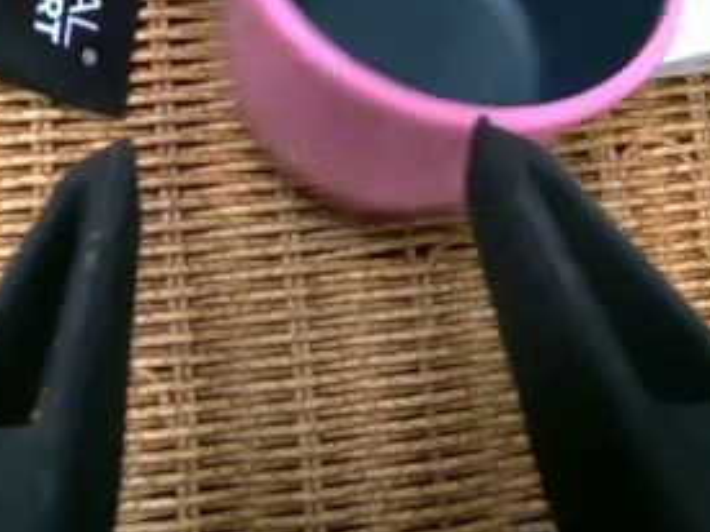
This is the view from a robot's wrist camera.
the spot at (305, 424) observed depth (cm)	20.1
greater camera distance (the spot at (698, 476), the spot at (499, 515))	spot at (499, 515)
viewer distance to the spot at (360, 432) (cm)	20.5
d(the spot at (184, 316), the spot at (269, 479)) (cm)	4.2
